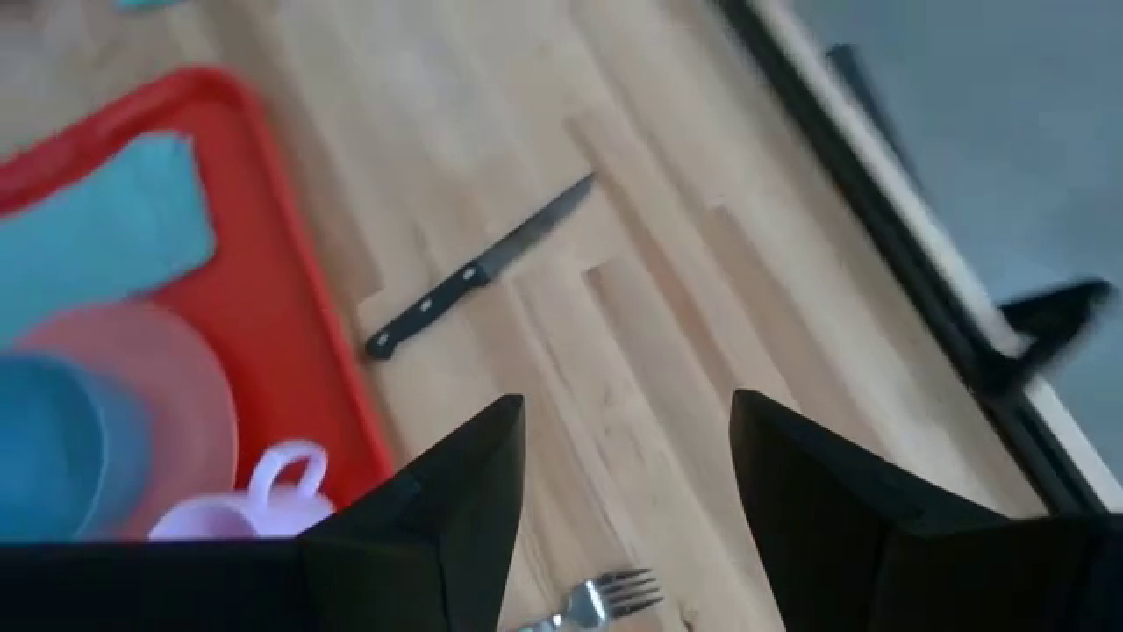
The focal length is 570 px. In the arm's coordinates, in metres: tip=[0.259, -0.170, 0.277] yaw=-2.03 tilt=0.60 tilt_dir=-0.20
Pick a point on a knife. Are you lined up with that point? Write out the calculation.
Knife: pixel (476, 271)
Where the gripper would land if lowered straight down: (661, 437)
Error right in the image: about -0.130 m
Error up in the image: about 0.118 m
Image right, in the arm's axes = (cos(yaw), sin(yaw)) = (cos(-2.03), sin(-2.03)) = (-0.443, -0.896)
Image up, in the arm's axes = (-sin(yaw), cos(yaw)) = (0.896, -0.443)
Move = error right * image right + error up * image up = -0.130 * (-0.443, -0.896) + 0.118 * (0.896, -0.443) = (0.163, 0.064) m
New position = tip + move = (0.259, -0.170) + (0.163, 0.064) = (0.422, -0.106) m
Length of the move = sqrt(0.163^2 + 0.064^2) = 0.175 m
Lined up (within 0.02 m)? 0.175 >= 0.02, so no
